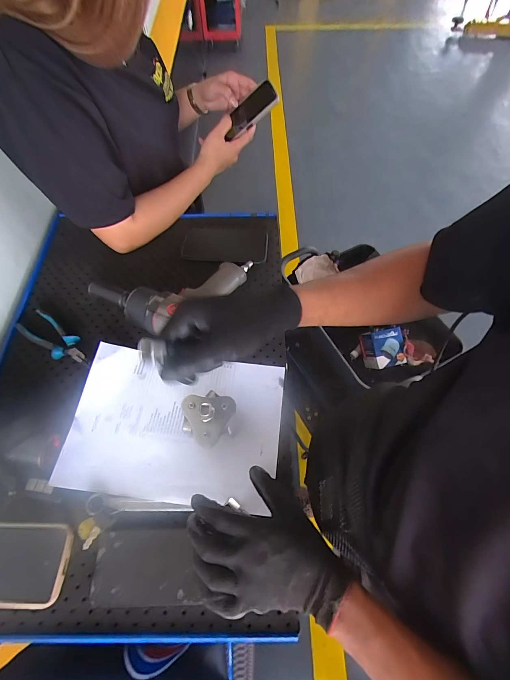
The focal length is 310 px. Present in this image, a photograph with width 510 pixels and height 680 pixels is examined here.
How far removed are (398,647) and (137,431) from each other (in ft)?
1.224

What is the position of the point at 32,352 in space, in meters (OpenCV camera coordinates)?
(-0.348, 0.019, 0.487)

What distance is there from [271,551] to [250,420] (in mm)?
172

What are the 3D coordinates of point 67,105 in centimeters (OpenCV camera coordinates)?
(-26.4, -33.1, 43.9)

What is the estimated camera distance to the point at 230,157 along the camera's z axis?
66.6 centimetres

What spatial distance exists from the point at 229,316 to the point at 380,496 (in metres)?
0.258

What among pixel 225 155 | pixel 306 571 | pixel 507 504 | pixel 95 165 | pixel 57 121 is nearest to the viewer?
pixel 507 504

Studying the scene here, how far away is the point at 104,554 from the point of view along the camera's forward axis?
0.382 m

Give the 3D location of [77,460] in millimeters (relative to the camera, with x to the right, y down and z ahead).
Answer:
(-242, 163, 425)

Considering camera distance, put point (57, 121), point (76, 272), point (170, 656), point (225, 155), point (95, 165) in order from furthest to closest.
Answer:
point (225, 155), point (76, 272), point (95, 165), point (57, 121), point (170, 656)

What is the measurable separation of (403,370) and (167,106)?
2.488 ft

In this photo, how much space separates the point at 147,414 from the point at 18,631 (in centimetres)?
26.5

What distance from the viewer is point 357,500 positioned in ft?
1.213

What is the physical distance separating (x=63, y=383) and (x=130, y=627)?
0.331 m

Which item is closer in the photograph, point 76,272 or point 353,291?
point 353,291

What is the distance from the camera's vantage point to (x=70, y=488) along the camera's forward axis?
411 millimetres

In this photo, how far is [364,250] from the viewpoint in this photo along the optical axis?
86.8 centimetres

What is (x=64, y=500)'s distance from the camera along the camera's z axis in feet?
1.332

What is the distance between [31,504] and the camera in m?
0.399

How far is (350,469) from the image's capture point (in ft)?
1.302

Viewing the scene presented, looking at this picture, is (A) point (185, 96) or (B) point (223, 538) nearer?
(B) point (223, 538)

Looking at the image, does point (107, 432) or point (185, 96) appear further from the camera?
point (185, 96)

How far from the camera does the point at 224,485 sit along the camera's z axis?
16.60 inches
